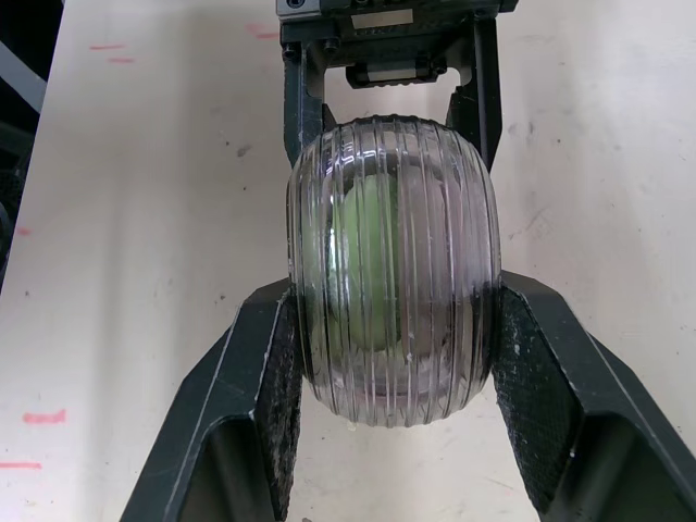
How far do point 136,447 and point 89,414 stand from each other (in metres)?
0.029

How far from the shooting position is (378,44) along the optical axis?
0.143m

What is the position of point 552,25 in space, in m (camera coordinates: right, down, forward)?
(0.110, -0.128, 0.229)

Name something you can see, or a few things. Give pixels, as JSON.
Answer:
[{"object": "clear ribbed lid", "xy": [392, 272]}]

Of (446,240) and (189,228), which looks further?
(189,228)

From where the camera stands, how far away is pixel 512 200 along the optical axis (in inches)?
7.97

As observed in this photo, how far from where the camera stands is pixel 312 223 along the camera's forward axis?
85 mm

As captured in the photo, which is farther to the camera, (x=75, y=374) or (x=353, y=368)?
(x=75, y=374)

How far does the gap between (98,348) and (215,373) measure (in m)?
0.172

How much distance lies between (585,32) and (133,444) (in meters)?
0.308

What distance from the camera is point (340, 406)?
0.090 metres

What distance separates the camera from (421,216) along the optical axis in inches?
3.18

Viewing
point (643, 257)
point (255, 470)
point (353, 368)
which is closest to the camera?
point (255, 470)

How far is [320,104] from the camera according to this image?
14.0cm

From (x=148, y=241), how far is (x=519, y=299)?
0.193m

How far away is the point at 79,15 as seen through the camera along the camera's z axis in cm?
26.5

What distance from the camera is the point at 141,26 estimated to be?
25.8 cm

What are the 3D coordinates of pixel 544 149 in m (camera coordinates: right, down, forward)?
(0.096, -0.055, 0.209)
